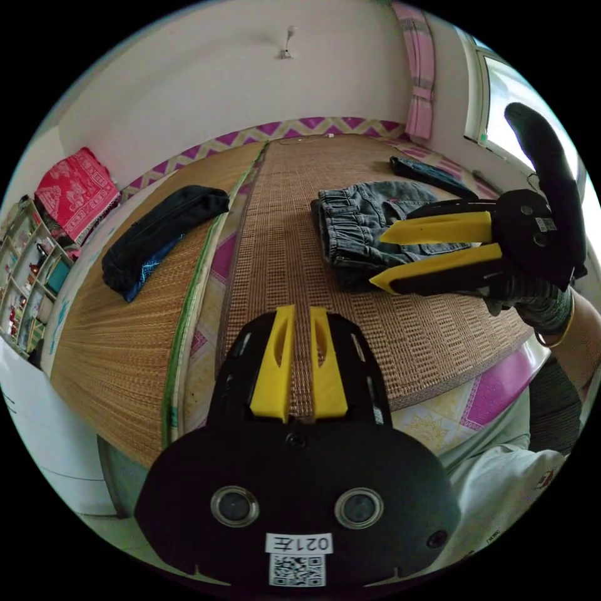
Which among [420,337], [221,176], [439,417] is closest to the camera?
[439,417]

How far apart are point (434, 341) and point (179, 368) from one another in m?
0.407

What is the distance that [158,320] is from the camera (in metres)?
0.281

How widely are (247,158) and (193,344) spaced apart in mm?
1206

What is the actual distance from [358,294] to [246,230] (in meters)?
0.305

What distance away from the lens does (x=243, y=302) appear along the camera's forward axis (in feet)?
0.949

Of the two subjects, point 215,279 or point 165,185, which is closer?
point 215,279

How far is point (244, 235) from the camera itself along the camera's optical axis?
38.5 cm

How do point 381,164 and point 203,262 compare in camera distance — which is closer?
point 203,262

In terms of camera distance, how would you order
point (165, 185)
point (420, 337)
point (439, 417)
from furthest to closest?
point (165, 185)
point (420, 337)
point (439, 417)

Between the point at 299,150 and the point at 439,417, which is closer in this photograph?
the point at 439,417

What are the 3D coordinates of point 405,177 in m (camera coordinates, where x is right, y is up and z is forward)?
(0.413, 0.522, 0.543)

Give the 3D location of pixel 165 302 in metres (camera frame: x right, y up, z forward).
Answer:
(-0.290, 0.004, 0.301)

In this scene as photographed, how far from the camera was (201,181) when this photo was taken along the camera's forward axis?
0.748m

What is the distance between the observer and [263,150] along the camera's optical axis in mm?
986

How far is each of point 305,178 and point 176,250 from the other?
50.3 centimetres

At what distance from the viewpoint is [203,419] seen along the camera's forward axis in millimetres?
196

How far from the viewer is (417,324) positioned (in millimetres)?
246

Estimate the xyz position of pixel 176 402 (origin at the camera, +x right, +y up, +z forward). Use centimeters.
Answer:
(-19.7, -14.9, 20.4)

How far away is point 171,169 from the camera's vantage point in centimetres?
125.9

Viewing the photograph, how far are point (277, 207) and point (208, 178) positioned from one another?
71.3 centimetres

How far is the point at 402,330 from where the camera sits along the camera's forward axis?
24.3cm

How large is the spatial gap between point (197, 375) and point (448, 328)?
419mm
